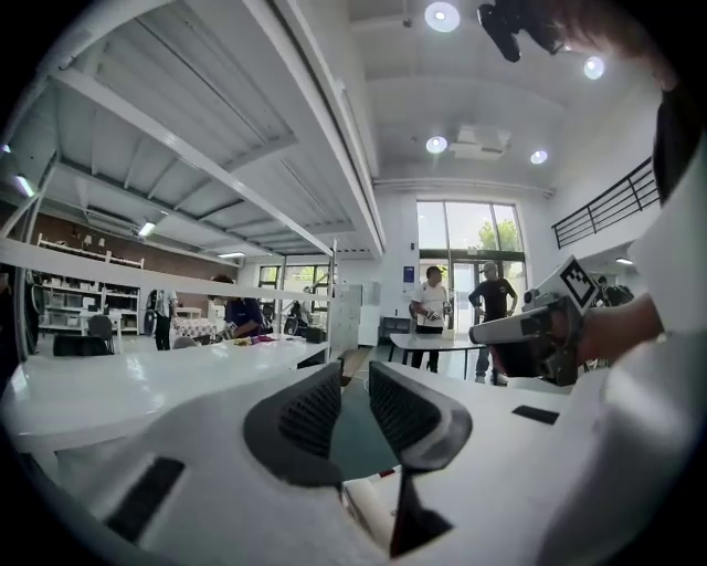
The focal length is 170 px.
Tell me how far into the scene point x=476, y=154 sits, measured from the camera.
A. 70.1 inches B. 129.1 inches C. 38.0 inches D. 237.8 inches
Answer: B
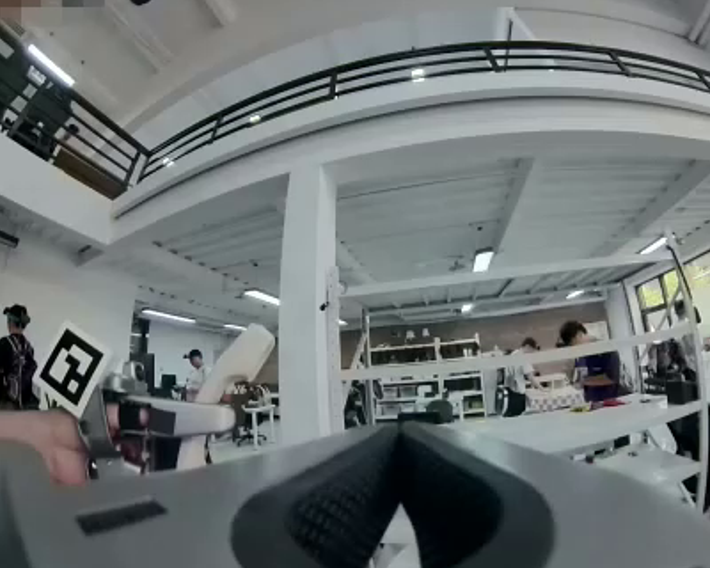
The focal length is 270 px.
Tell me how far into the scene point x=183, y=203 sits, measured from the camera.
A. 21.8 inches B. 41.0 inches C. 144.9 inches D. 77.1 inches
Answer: D
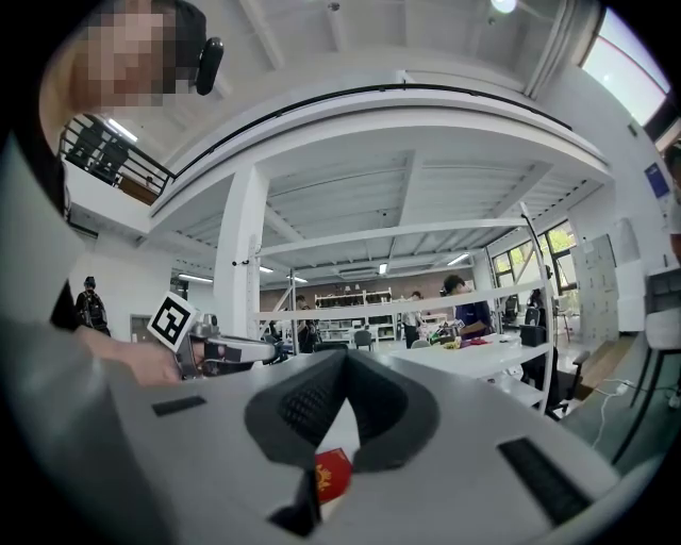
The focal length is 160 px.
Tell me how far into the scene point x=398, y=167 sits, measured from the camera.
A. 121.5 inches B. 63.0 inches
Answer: B
